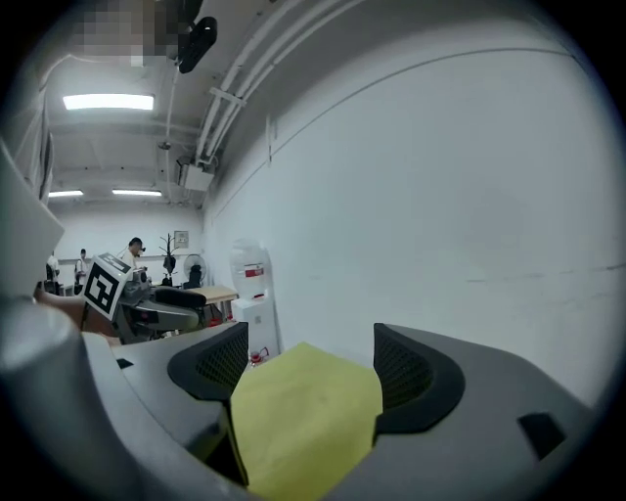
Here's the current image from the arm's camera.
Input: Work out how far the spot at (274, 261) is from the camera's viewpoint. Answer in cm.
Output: 116.9 centimeters
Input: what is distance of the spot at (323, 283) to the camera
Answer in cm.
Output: 83.0 centimeters
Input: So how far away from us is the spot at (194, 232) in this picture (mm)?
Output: 3909 millimeters
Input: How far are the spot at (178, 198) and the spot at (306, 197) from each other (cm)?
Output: 446.7 centimeters
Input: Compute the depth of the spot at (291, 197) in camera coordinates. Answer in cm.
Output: 100.4 centimeters
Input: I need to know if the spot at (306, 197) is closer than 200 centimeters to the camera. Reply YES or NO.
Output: YES
